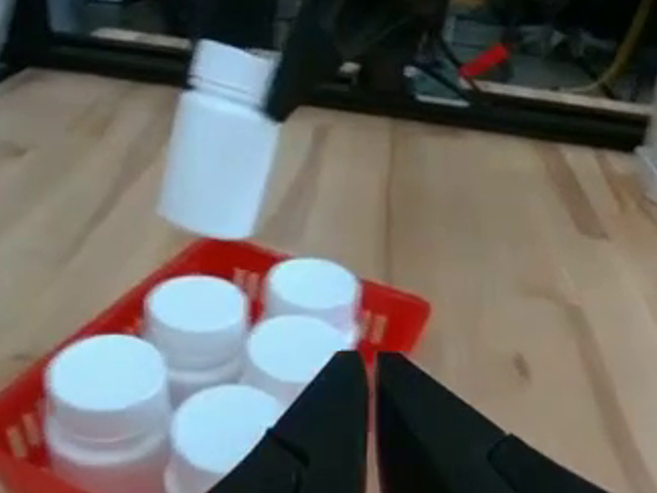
Q: Less than 1000 mm between the lens and the surface at (151, 138)?
A: Yes
Q: Find out if the surface at (505, 132) is farther than 1000 mm from the camera
A: No
Q: From the camera's point of view, which is nearer: the surface at (366, 351) or the surface at (317, 236)?
A: The surface at (366, 351)
